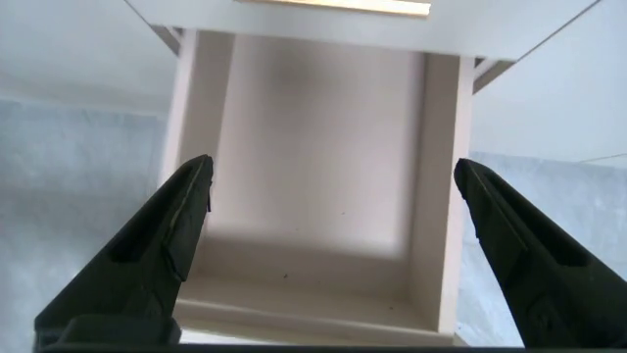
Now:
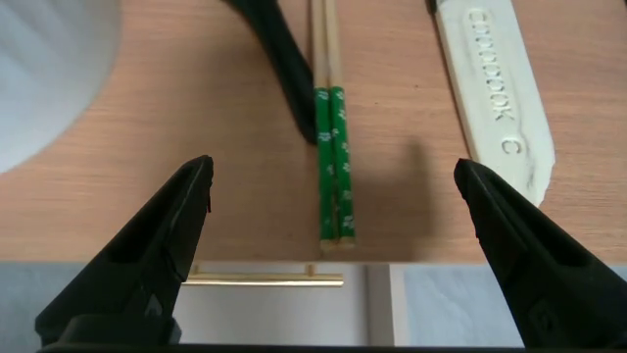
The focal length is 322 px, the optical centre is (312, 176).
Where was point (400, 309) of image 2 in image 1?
[456, 120]
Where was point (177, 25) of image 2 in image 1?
out of view
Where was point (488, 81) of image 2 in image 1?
out of view
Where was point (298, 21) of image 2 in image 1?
out of view
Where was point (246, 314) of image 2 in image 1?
[290, 136]
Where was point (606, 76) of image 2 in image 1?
out of view
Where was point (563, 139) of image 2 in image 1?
out of view
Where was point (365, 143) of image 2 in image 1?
out of view
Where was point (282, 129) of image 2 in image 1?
out of view
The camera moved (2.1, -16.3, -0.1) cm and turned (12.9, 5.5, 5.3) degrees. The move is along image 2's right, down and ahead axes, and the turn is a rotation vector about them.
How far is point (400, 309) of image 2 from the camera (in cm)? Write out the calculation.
Same point in image 1: (456, 120)
Lens distortion: small
With the camera's turn undone = (456, 120) rotated by (-12.9, -5.5, -5.3) degrees = (416, 183)
Shift in y = 183 - 309 = -126 px
Pixels from centre = 183 - 176 = 7 px
Depth = (focal length × move down - pixels from centre × move ahead) / shift = (322 × (-16.3) - 7 × (-0.1)) / (-126) = (-5248.6 - (-0.7)) / (-126) = -5247.9 / (-126) = 41.6 cm
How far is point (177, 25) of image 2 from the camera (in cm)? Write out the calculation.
Same point in image 1: out of view, so can't triangulate
Estimated depth ≈ 20.0 cm
